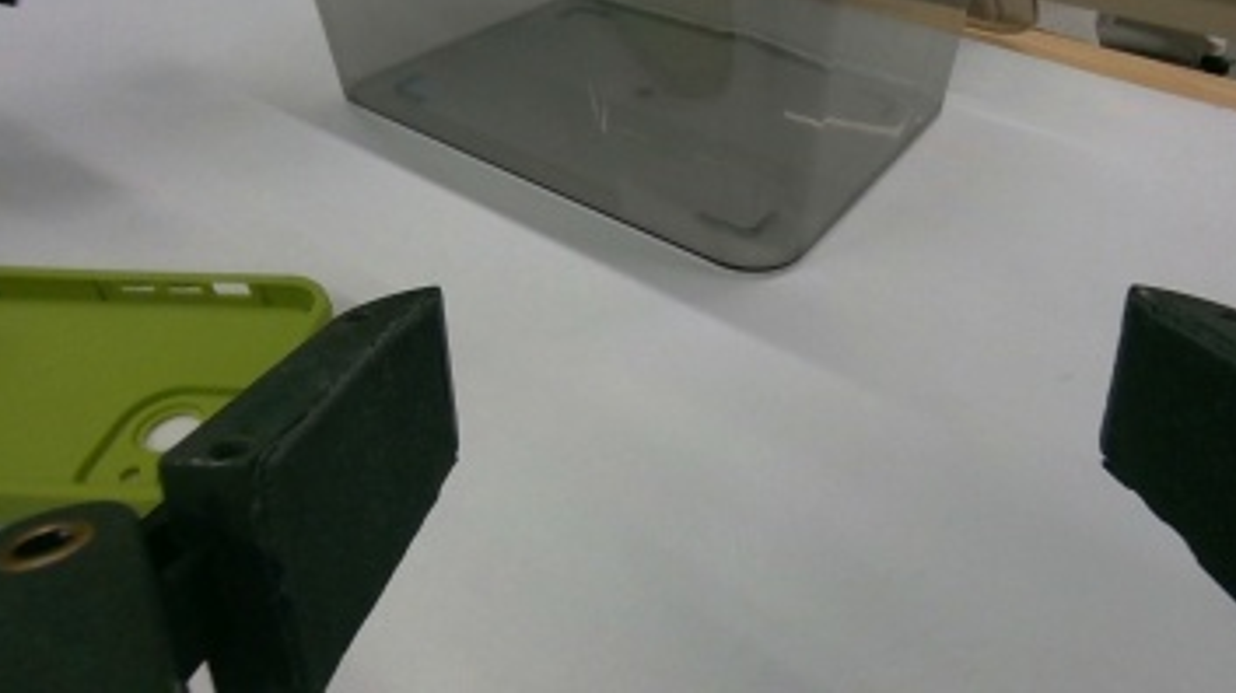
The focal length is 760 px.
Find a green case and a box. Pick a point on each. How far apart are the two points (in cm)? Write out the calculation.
Green case: pixel (113, 351), depth ≈ 20.6 cm
Box: pixel (628, 19), depth ≈ 21.4 cm
Gap in the image plane ≈ 16.8 cm
Depth gap = 21.4 - 20.6 = 0.8 cm
Total distance = √(gap in the image plane² + depth gap²) = √(16.8² + 0.8²) = 16.8 cm
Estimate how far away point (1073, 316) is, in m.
0.235
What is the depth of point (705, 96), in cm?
21.4
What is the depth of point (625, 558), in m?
0.167
